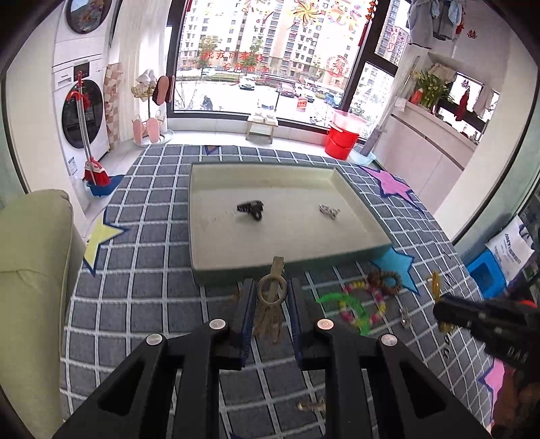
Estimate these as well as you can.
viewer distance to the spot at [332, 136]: 72 inches
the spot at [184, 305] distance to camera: 8 inches
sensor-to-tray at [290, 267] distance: 9 inches
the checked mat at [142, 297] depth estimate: 7 inches
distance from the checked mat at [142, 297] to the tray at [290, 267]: 7 inches
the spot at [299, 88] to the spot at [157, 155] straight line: 74 inches
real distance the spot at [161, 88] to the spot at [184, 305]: 65 inches
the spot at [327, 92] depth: 68 inches
